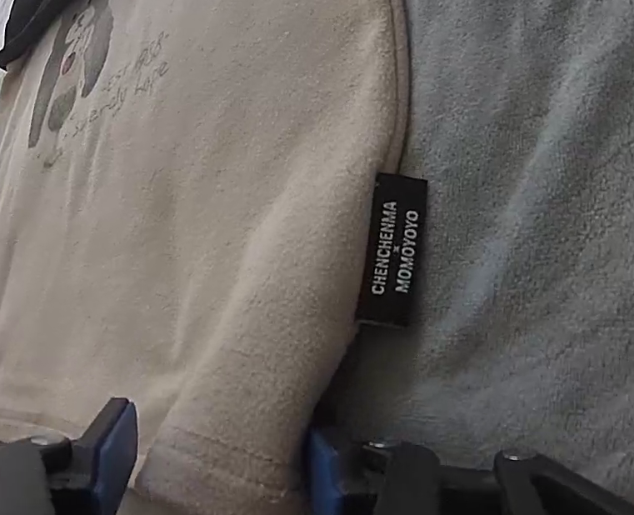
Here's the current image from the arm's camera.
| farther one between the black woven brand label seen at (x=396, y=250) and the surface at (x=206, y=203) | The surface at (x=206, y=203) |
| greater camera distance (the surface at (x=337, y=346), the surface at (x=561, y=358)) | The surface at (x=337, y=346) |
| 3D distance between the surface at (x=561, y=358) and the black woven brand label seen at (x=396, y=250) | 5 cm |
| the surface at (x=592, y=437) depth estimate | 10 cm |
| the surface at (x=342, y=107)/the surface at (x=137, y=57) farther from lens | The surface at (x=137, y=57) |
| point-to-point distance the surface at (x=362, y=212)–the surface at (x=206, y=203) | 7 cm |
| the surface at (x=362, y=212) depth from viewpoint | 14 cm |
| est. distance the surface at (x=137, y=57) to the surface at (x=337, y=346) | 19 cm |
